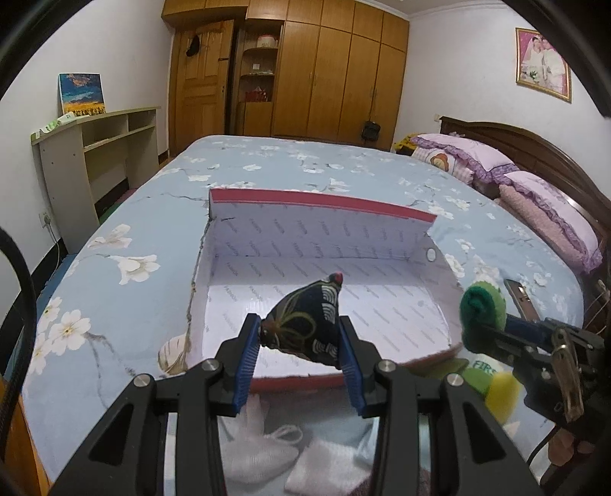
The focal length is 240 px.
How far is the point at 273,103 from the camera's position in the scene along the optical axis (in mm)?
2285

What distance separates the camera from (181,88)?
7.369ft

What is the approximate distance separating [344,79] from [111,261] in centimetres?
301.5

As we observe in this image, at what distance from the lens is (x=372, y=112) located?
243.7cm

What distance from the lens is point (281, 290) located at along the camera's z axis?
251mm

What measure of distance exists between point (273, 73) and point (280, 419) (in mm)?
3192

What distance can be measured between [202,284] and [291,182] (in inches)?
16.20

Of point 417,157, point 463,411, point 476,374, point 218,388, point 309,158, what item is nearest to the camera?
point 463,411

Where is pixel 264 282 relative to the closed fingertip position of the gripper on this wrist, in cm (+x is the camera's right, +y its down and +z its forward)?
(-3.4, -1.0, 12.4)

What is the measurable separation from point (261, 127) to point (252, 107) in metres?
0.284

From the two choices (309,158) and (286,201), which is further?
(309,158)

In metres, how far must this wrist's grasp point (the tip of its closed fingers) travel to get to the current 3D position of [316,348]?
0.028

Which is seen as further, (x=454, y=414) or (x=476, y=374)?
(x=476, y=374)

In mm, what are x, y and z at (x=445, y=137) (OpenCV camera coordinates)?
(1023, -840, 1182)

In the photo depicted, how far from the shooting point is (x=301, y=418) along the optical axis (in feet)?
0.513

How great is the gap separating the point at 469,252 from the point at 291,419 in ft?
1.550

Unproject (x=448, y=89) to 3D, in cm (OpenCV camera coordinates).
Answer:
(159.4, -177.4, 153.2)

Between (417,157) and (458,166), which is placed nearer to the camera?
(458,166)

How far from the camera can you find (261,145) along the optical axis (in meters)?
0.950

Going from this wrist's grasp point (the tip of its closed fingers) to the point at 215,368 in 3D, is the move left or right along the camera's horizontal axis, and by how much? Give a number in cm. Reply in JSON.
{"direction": "left", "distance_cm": 2.9}

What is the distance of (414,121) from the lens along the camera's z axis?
2198mm

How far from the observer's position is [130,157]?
158.2cm

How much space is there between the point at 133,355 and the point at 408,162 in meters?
1.423

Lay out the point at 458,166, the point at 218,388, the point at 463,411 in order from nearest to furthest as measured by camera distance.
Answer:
the point at 463,411 < the point at 218,388 < the point at 458,166

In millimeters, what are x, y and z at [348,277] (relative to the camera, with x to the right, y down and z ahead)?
(65, 20, 281)

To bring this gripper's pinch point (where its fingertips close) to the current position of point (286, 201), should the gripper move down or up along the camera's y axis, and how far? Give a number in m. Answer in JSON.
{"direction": "up", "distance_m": 0.096}

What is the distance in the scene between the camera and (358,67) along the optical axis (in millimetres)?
2045
